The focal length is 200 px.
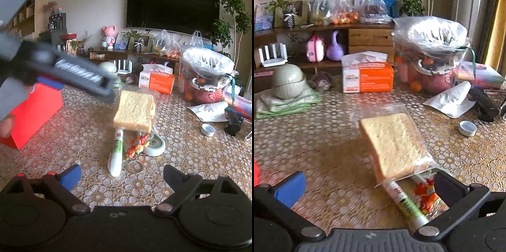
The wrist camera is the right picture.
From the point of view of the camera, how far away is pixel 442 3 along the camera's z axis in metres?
1.466

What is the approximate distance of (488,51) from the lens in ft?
4.517

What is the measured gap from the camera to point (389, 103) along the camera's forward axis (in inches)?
19.17

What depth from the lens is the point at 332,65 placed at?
5.147 ft

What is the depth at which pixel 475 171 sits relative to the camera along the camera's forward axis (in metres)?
0.324

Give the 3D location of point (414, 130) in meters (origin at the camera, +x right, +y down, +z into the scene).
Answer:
(0.054, 0.007, 0.316)

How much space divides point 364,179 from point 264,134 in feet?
0.775

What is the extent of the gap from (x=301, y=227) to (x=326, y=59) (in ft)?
5.636

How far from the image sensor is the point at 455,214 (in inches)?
2.79

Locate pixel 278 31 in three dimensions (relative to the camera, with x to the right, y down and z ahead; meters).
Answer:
(-0.853, -0.802, 1.404)

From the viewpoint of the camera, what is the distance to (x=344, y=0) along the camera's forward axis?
1.398 meters

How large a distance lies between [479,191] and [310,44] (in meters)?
1.657

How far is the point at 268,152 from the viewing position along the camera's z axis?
1.081 feet

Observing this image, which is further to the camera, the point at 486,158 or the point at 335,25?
the point at 335,25

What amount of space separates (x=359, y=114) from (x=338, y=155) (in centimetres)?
13.0

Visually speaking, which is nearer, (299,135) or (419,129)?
(299,135)

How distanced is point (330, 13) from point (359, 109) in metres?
1.282

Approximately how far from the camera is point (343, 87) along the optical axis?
496mm

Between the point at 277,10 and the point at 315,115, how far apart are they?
1617mm

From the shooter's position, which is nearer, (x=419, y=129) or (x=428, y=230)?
(x=428, y=230)

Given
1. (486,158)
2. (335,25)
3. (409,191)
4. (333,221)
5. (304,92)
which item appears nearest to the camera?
(333,221)

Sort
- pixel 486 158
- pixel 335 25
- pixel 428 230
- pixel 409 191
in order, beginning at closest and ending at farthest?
1. pixel 428 230
2. pixel 409 191
3. pixel 486 158
4. pixel 335 25

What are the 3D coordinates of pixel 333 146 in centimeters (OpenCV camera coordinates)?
(-8.5, 3.7, 35.8)
